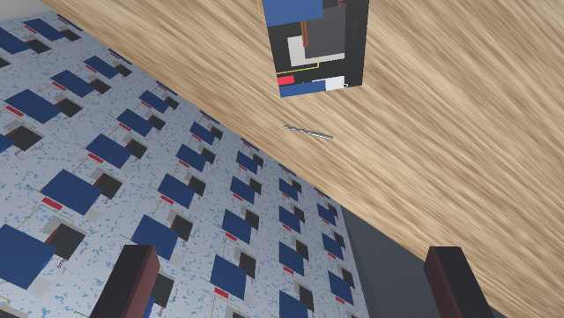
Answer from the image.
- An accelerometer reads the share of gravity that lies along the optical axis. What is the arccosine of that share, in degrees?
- 27 degrees.
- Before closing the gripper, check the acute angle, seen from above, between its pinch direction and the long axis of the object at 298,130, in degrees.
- 15 degrees.
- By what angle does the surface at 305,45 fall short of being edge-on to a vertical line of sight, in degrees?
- 58 degrees.
